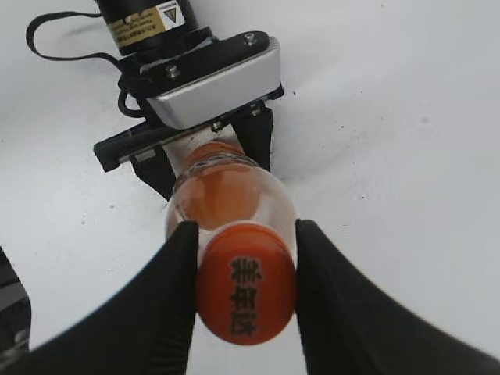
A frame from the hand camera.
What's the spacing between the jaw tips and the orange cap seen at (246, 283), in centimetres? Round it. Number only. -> 2
